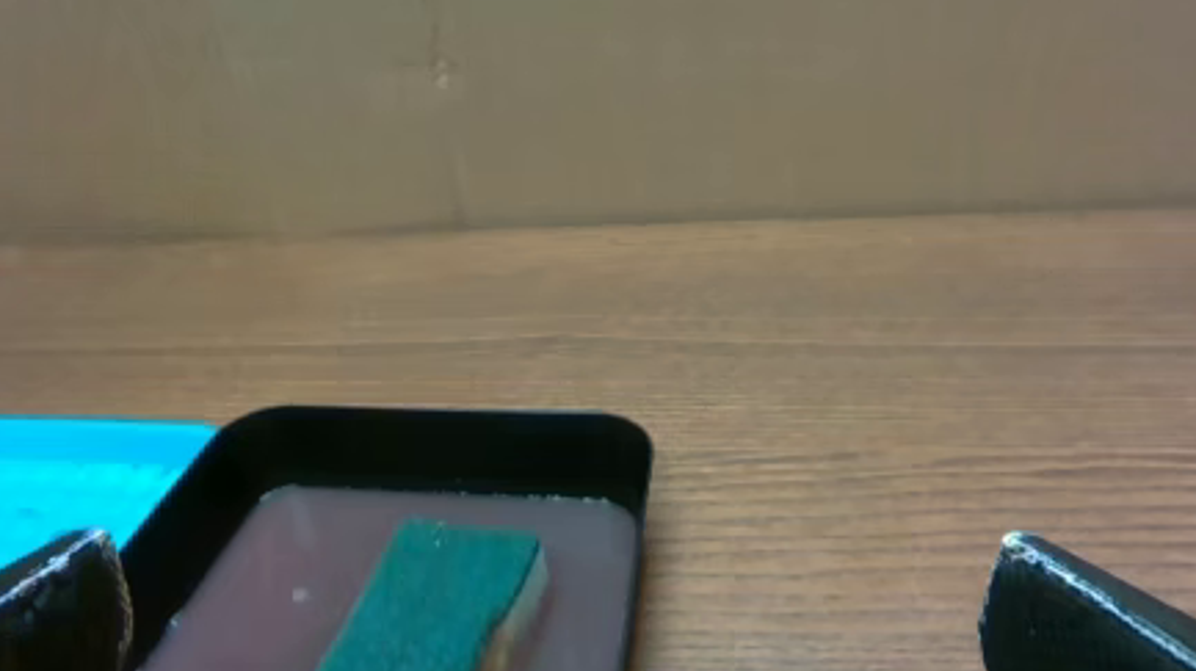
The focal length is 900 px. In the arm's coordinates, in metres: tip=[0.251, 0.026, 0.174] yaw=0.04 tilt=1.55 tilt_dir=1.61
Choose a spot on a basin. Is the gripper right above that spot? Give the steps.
Basin: at (227, 481)
Where the gripper would land: below the image
Gap right in the image ≈ -0.155 m
Gap up in the image ≈ 0.227 m
Image right, in the arm's axes = (cos(yaw), sin(yaw)) = (cos(0.04), sin(0.04)) = (0.999, 0.040)
Image up, in the arm's axes = (-sin(yaw), cos(yaw)) = (-0.040, 0.999)
Move = gap right · image right + gap up · image up = -0.155 · (0.999, 0.040) + 0.227 · (-0.040, 0.999) = (-0.164, 0.221) m
Target = tip + move = (0.251, 0.026) + (-0.164, 0.221) = (0.087, 0.247) m
Length of the move = √((-0.164)² + 0.221²) = 0.275 m
Lined up (within 0.02 m)? 0.275 ≥ 0.02, so no
